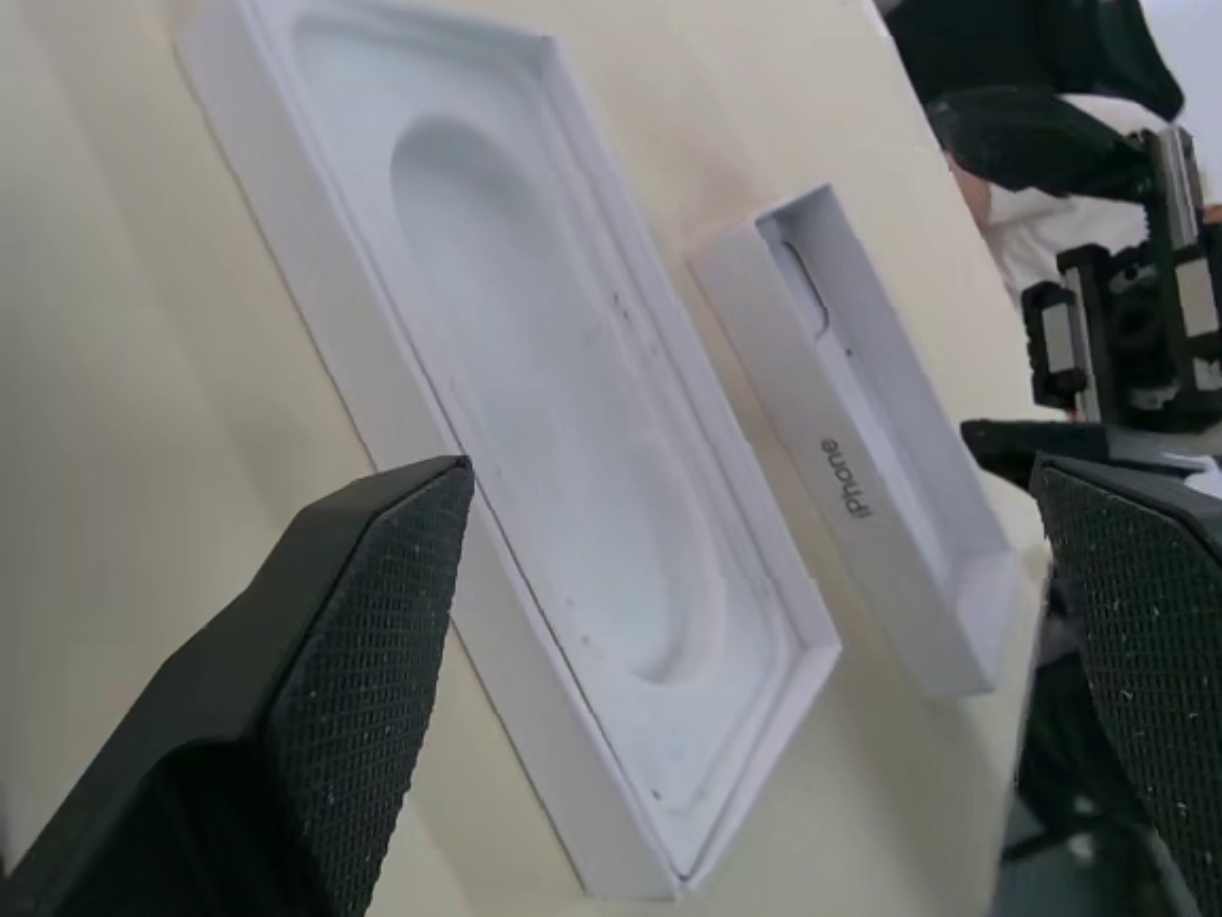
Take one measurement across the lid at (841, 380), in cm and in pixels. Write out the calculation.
Real size ≈ 19.4 cm
Edge pixels: (756, 218), (997, 676)
Size in the image = √((997 - 756)² + (676 - 218)²) = 518 px
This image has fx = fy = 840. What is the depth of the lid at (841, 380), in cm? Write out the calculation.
Distance from the camera = focal length × real size / size in the image = 840 × 19.4 / 518 = 31.5 cm
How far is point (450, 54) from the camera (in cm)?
20.1
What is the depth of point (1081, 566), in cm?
9.1
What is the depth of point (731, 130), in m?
0.353
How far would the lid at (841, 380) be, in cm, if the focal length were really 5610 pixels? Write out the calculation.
Distance from the camera = focal length × real size / size in the image = 5610 × 19.4 / 518 = 210.1 cm
